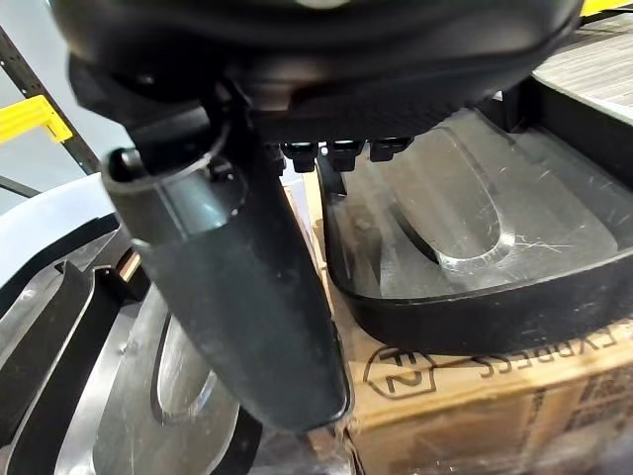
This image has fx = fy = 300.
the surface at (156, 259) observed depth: 2.2 inches
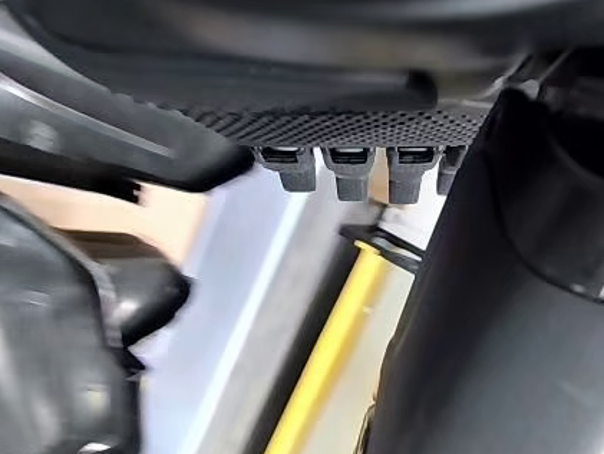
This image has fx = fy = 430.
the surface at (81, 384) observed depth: 14.7 inches
